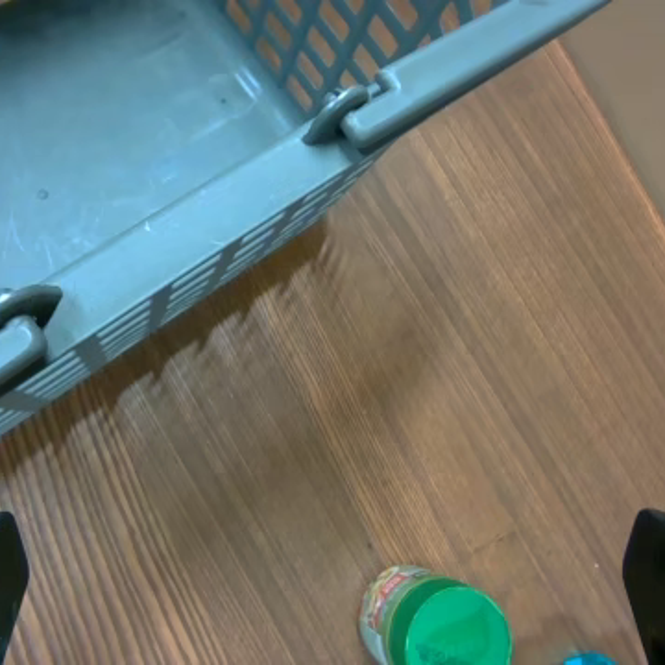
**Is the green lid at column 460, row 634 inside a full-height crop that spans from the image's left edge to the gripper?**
no

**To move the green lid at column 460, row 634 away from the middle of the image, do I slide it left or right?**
right

